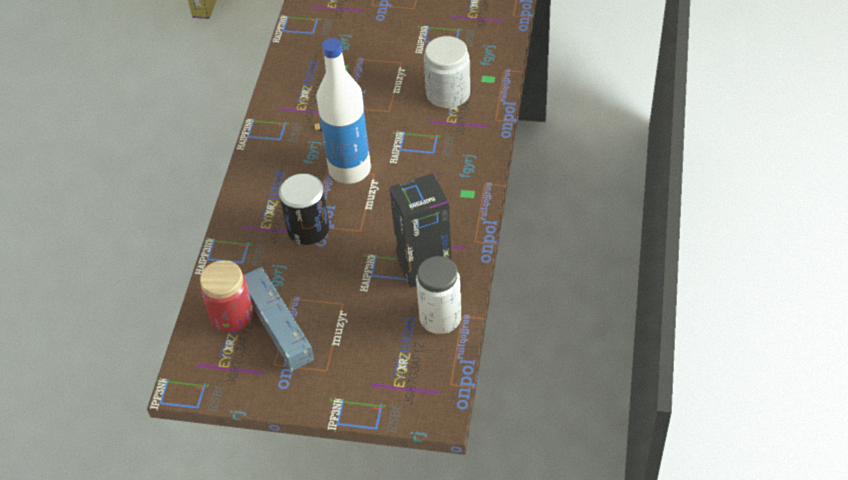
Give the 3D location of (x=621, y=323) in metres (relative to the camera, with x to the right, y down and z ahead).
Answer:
(0.444, 0.188, 2.820)

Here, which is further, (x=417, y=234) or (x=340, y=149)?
(x=340, y=149)

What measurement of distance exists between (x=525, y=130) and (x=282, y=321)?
1.34 metres

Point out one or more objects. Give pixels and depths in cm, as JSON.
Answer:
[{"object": "jar", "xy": [447, 72], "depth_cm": 226.5}]

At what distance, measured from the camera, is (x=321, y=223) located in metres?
2.13

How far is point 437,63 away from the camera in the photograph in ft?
7.40

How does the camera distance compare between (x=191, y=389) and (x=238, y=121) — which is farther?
(x=238, y=121)

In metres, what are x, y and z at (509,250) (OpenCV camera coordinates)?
(0.202, 0.025, 2.963)

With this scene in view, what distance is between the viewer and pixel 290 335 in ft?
6.55

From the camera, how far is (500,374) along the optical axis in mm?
2754

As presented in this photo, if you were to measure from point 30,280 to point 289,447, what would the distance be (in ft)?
2.61

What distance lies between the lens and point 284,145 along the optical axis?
7.558ft

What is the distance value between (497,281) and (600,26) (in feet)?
2.96

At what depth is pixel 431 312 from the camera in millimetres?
1982

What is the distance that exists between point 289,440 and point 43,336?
0.65 metres

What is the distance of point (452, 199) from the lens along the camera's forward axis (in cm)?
220.5

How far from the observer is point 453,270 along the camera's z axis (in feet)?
6.39

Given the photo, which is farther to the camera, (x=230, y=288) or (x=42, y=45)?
(x=42, y=45)
